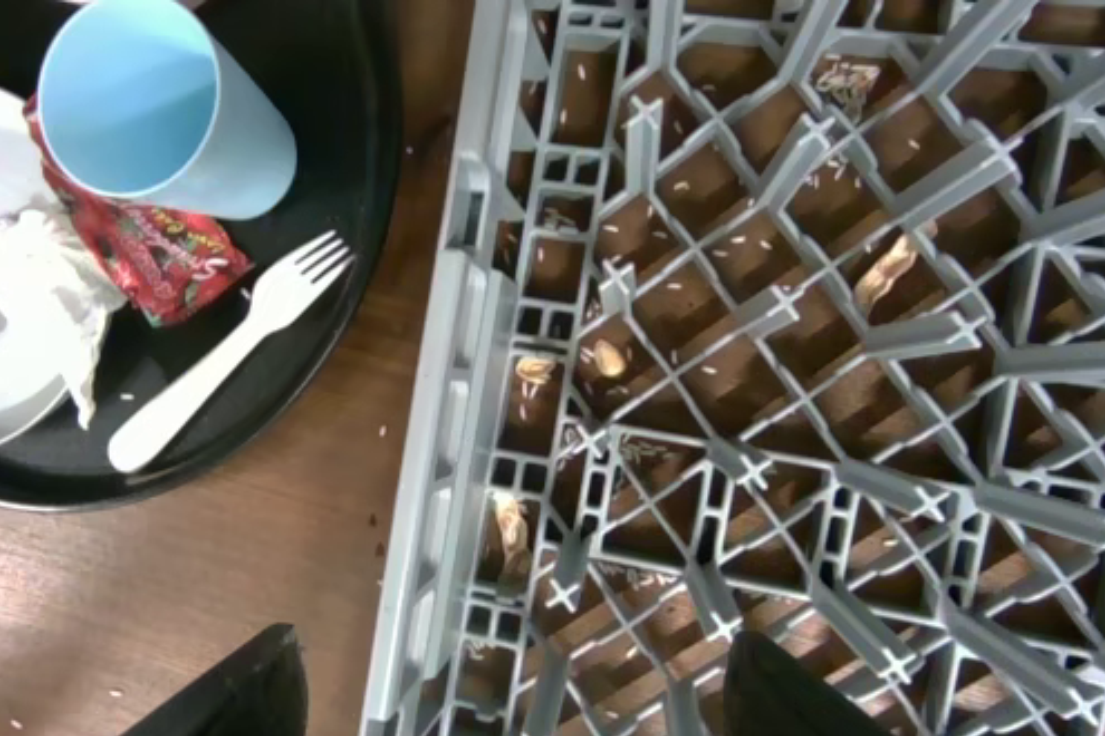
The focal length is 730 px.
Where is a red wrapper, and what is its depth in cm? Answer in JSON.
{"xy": [175, 264], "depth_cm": 34.0}
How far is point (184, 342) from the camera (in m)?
0.360
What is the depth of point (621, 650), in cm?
32.0
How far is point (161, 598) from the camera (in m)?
0.368
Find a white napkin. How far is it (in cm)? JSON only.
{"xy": [34, 275], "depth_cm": 34.7}
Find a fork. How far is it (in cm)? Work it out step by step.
Location: (293, 282)
Opposite edges: (112, 464), (337, 238)
Size in pixels = √((337 - 112)² + (464 - 238)²) = 319 px
Real size ≈ 16.1 cm
Distance from the camera = focal length · real size / size in pixels = 730 · 16.1 / 319 = 36.8 cm
